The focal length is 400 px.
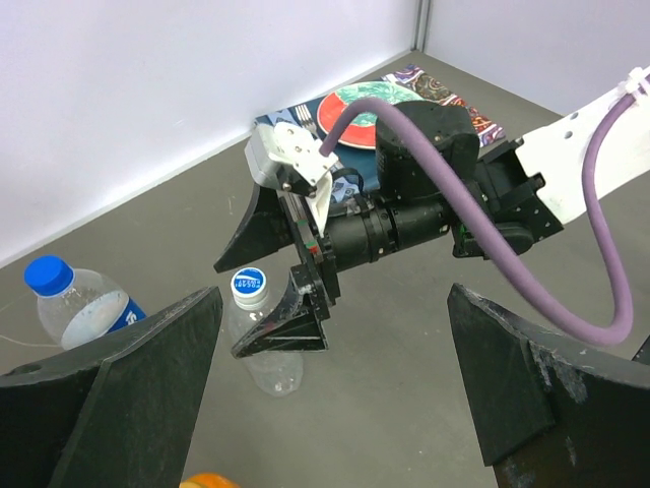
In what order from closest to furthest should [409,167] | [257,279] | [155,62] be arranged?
[409,167]
[257,279]
[155,62]

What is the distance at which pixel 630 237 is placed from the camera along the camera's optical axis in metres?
0.59

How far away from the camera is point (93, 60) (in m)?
0.57

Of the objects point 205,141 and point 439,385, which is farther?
point 205,141

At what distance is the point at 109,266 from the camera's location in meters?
0.61

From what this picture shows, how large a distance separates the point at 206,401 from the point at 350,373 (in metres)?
0.18

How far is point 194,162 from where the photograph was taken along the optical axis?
29.84 inches

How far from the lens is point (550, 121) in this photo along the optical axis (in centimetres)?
77.4

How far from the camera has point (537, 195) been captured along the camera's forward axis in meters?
0.29

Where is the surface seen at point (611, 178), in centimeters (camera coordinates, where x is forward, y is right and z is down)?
(28.2, 20.2, -4.7)

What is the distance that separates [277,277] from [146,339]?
0.49 metres

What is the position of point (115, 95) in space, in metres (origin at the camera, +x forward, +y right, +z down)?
(0.614, -0.336, -0.233)

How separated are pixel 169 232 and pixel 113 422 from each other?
60.8 centimetres

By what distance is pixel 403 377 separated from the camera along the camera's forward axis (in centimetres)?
48.4

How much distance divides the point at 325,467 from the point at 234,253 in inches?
9.98

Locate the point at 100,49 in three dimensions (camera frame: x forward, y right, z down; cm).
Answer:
(56.5, -33.2, -28.1)

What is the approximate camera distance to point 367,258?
0.33 meters

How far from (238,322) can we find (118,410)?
272 millimetres

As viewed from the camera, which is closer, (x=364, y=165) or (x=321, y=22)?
(x=364, y=165)

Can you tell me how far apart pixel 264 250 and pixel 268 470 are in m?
0.24

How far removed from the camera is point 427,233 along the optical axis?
32.7 cm

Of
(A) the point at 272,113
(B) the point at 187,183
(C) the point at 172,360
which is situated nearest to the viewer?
(C) the point at 172,360
